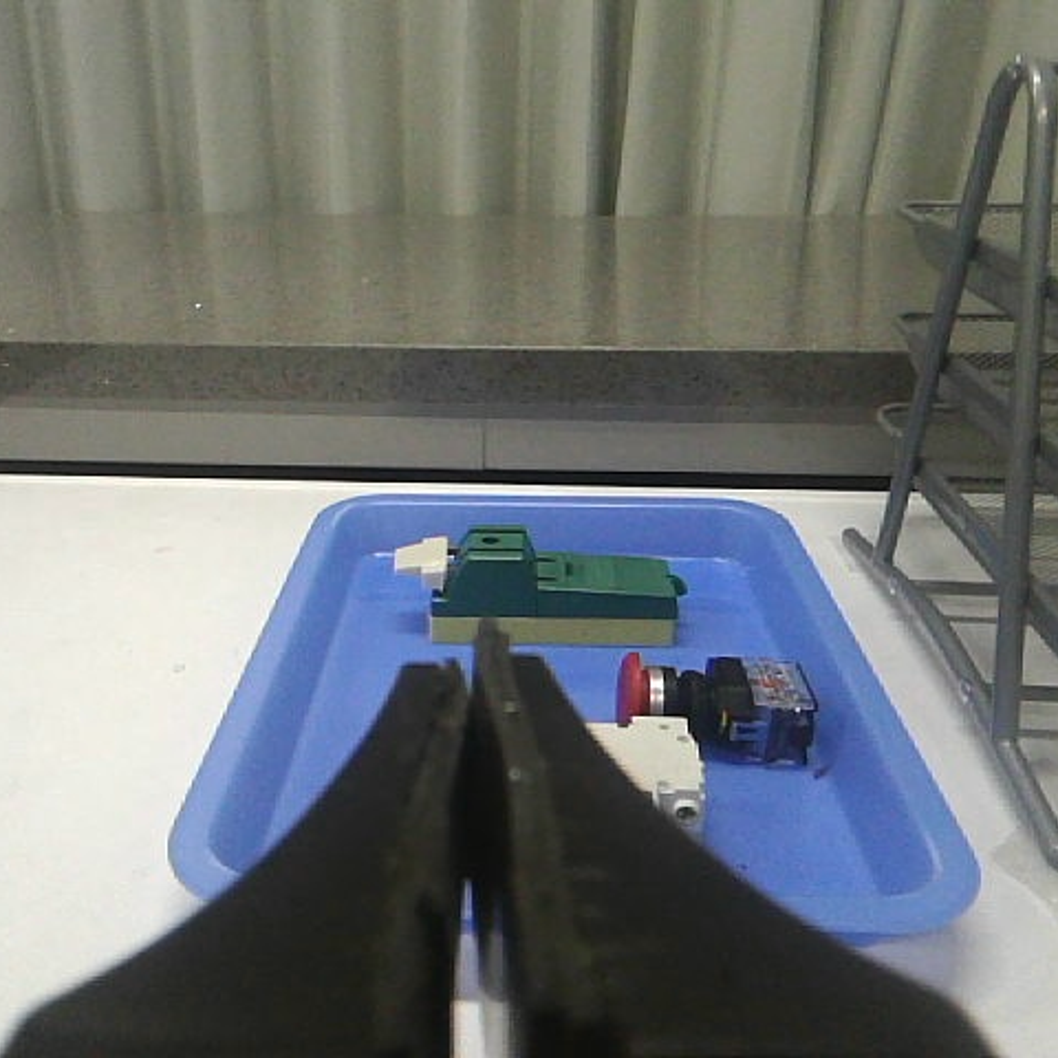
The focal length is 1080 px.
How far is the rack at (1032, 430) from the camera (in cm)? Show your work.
True size ≈ 27.3 cm
Edges: (1008, 67), (1008, 779)
Size in pixels = 779 − 67 = 712 px
Depth = focal length × true size / size in pixels = 1080 × 27.3 / 712 = 41.4 cm
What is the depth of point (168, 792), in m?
0.427
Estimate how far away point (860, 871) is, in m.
0.378
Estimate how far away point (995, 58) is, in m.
1.096
